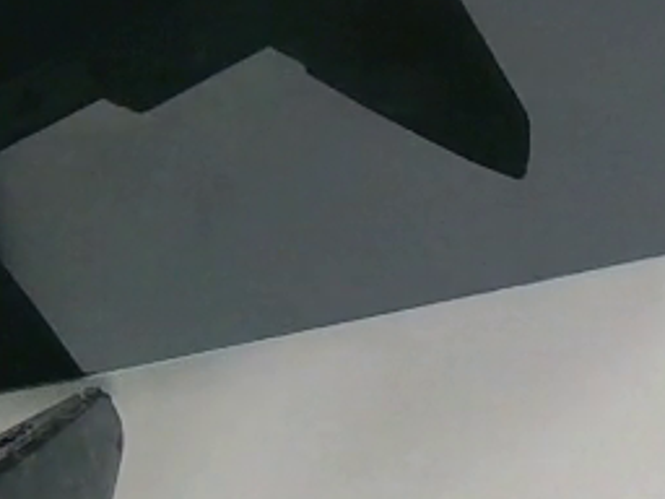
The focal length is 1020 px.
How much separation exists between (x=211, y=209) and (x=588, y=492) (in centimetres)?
13.3

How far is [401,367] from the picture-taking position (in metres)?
0.18

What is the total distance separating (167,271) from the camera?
13.8cm

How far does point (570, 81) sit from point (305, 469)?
86 millimetres

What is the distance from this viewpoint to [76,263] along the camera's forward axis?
0.431 feet

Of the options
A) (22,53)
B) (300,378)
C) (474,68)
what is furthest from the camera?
(300,378)

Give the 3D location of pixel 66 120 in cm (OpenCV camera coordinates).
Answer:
(-3.0, -1.4, 11.9)

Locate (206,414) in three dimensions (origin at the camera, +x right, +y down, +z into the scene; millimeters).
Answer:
(-20, 27, 168)

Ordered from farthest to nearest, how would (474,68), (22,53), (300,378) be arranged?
(300,378) → (474,68) → (22,53)

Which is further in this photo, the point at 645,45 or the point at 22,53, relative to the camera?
the point at 645,45

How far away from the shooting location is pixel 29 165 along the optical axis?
4.73 inches

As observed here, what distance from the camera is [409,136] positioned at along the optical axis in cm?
13.7

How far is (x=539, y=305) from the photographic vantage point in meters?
0.18

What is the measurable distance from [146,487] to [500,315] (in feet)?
0.22

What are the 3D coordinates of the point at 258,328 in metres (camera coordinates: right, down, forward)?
(-0.011, 0.012, 0.152)

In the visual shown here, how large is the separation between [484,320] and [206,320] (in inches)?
2.10

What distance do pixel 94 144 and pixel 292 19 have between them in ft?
0.09

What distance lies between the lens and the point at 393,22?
12.4cm

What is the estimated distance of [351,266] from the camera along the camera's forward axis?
0.491 ft

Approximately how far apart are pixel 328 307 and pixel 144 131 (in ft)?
0.14

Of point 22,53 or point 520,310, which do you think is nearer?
point 22,53

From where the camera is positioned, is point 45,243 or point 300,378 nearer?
point 45,243

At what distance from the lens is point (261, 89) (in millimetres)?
125
